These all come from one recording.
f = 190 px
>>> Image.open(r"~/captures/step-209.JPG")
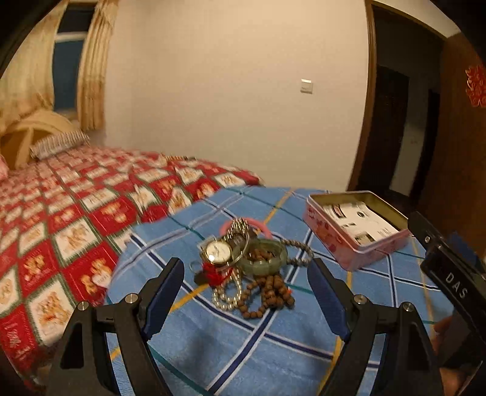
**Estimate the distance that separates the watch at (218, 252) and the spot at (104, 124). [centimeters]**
about 230.5 cm

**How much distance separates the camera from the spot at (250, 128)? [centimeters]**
about 136.8 cm

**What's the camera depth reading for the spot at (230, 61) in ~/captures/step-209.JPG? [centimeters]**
about 115.6 cm

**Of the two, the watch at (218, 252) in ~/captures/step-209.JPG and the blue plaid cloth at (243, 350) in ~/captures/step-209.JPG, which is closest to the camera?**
the blue plaid cloth

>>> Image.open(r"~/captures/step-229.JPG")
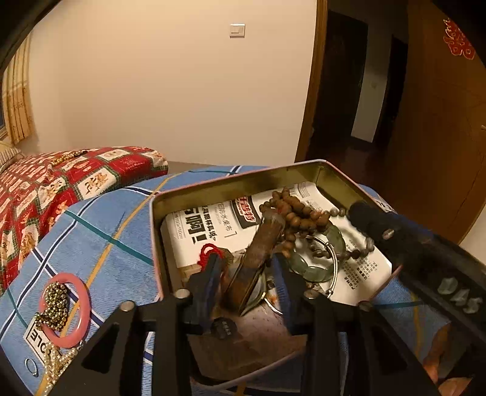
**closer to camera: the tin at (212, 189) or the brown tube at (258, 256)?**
the brown tube

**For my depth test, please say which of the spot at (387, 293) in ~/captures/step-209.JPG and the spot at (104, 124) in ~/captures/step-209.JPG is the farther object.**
the spot at (104, 124) in ~/captures/step-209.JPG

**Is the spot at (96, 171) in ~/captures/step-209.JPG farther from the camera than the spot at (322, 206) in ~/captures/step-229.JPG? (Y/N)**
Y

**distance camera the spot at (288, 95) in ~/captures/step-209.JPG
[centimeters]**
about 115.3 cm

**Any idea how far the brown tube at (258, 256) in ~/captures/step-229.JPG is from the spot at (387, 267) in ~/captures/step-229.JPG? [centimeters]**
about 13.6 cm

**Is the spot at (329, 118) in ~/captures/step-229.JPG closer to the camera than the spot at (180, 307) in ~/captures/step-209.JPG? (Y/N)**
N

